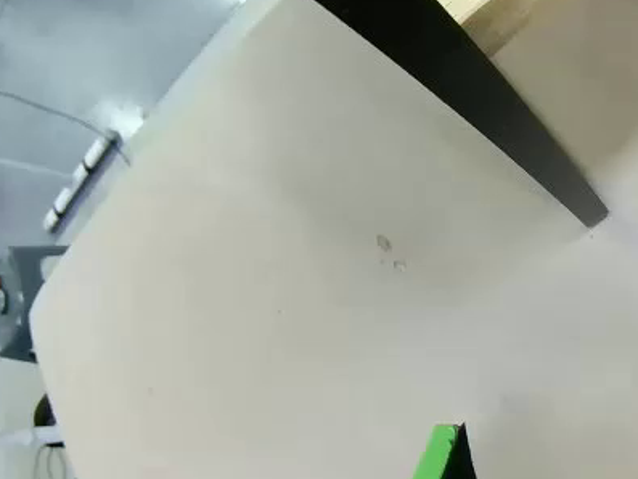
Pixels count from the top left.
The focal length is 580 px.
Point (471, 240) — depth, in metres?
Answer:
approximately 0.23 metres
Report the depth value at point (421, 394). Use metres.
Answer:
approximately 0.22 metres
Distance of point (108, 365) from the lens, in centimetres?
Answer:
approximately 26 centimetres
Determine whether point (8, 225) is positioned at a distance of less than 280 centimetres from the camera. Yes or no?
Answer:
yes
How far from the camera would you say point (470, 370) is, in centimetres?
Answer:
approximately 22 centimetres
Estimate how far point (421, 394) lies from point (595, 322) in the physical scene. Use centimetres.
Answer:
approximately 7 centimetres
